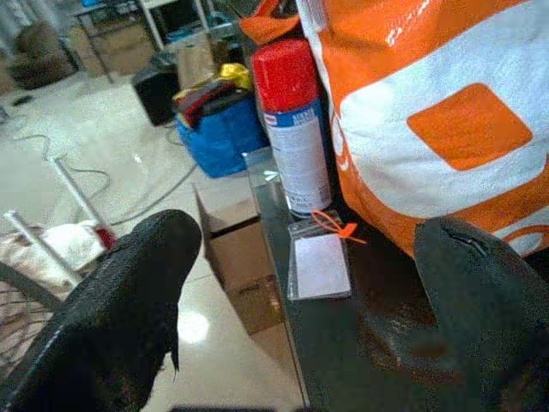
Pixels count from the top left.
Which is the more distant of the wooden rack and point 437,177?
Not in the image.
